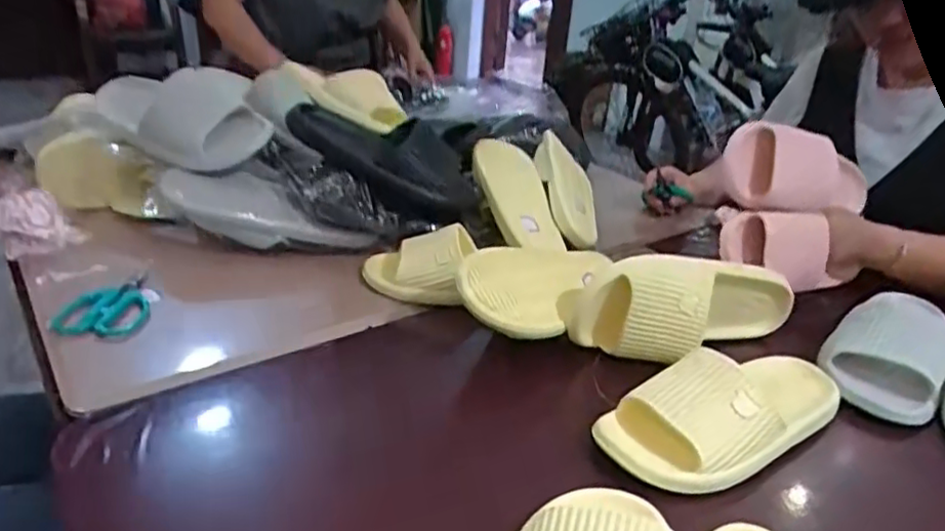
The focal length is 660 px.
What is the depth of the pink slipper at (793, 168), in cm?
83.5
